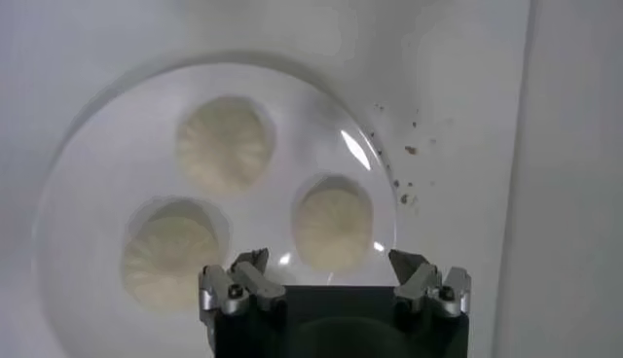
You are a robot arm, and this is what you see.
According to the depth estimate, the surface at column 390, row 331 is 13.1 cm from the camera.
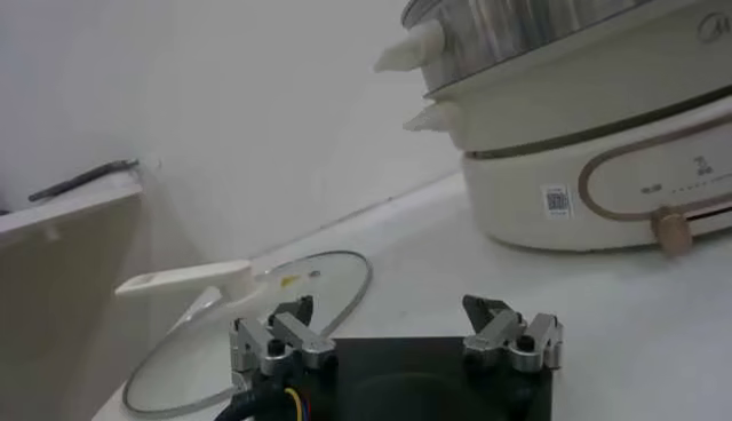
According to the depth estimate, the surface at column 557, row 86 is 23.2 cm from the camera.
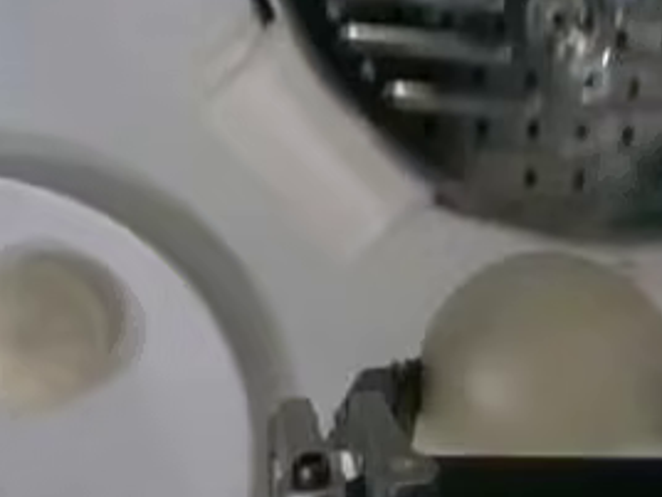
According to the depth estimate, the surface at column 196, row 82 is 48.9 cm from the camera.
